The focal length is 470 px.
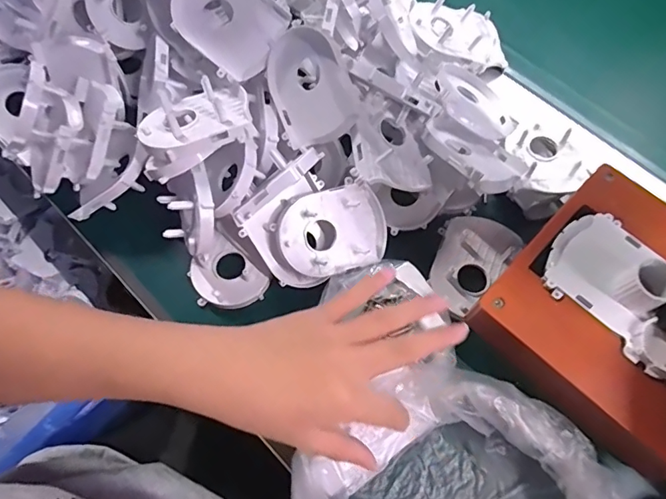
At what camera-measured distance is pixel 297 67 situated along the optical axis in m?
0.363

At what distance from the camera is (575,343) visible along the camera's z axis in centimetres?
30.0

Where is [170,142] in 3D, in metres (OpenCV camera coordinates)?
(-0.113, -0.074, 0.329)

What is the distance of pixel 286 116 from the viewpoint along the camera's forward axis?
1.228ft

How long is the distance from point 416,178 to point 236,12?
186 millimetres

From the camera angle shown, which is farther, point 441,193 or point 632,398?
point 441,193

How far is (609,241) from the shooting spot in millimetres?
316

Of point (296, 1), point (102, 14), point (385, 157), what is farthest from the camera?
point (296, 1)

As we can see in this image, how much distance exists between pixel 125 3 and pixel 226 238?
0.710 ft

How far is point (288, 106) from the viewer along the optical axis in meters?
0.372

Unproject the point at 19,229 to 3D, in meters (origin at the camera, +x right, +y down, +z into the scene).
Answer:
(-0.402, -0.025, 0.608)

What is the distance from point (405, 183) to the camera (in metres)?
0.356

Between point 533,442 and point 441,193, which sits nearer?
point 533,442

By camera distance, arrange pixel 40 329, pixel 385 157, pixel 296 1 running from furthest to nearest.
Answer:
pixel 296 1 > pixel 385 157 > pixel 40 329

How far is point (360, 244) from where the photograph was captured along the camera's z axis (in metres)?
0.369

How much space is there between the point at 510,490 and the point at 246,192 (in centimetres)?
27.4

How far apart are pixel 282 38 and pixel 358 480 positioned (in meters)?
0.314

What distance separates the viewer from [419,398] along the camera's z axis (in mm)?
308

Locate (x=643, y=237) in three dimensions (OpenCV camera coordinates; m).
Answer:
(0.209, -0.008, 0.319)

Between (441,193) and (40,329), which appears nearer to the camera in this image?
(40,329)

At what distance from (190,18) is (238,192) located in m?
0.147

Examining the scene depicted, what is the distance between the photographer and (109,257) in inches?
15.46

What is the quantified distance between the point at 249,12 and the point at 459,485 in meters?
0.374
